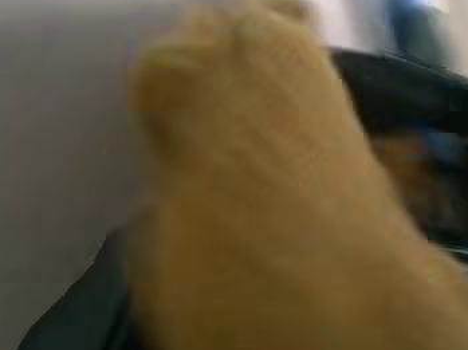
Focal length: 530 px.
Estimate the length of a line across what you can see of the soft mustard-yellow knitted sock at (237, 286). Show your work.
Actual size ≈ 4.2 cm
Edge pixels: (138, 323), (412, 223)
Size in pixels = √((412 − 138)² + (323 − 223)²) = 292 px
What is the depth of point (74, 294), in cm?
6.9
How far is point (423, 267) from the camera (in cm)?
7.4
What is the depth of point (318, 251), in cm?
6.7
